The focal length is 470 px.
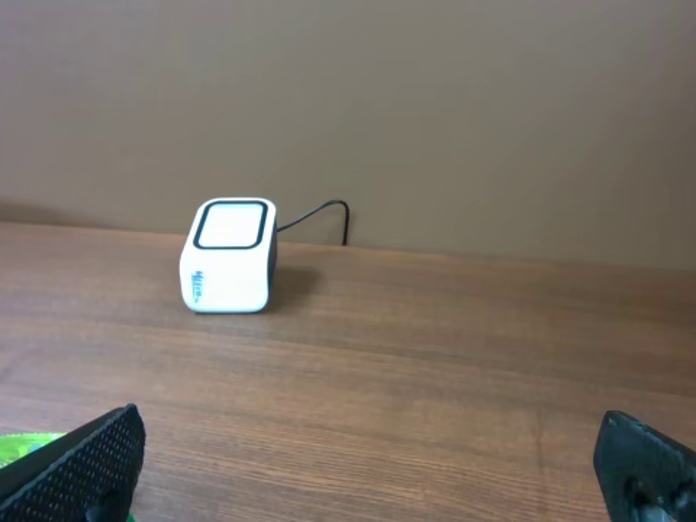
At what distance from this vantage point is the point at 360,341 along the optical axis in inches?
17.69

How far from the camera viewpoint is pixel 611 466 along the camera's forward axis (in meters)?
0.09

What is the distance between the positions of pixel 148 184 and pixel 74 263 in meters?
0.14

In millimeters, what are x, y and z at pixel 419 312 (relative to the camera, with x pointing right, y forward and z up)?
(76, 494, -54)

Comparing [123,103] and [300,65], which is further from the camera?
[123,103]

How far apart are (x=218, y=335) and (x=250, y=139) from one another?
277 mm

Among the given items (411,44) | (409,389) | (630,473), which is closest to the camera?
(630,473)

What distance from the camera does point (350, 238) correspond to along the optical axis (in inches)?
25.58

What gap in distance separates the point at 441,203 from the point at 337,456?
0.37 meters

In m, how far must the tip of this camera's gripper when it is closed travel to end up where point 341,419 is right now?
0.28

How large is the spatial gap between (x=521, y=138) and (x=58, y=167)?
25.26 inches

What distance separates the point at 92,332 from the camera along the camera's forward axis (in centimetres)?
47.0

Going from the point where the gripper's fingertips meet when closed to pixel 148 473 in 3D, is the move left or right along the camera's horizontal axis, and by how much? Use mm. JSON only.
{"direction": "left", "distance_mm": 137}

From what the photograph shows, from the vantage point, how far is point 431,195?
1.964 feet

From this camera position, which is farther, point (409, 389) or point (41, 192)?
point (41, 192)

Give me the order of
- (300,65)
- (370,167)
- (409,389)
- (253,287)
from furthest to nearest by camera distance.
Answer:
1. (370,167)
2. (300,65)
3. (253,287)
4. (409,389)

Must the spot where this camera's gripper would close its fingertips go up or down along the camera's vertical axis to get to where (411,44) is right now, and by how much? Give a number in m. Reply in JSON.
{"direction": "up", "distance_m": 0.279}

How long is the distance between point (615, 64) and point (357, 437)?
1.531 ft

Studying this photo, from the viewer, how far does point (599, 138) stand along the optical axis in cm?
52.7

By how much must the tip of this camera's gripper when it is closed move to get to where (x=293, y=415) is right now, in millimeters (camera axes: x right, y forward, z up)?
(-46, 268, -84)

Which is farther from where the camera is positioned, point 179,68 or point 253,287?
point 179,68

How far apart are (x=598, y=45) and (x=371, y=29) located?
0.806 feet

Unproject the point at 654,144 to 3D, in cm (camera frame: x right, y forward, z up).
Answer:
(35.1, 51.8, 13.4)

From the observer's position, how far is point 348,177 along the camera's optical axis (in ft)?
2.01

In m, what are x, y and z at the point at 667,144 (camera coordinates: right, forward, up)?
(0.364, 0.515, 0.133)

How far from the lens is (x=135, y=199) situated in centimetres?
69.3

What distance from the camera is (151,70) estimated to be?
1.977 feet
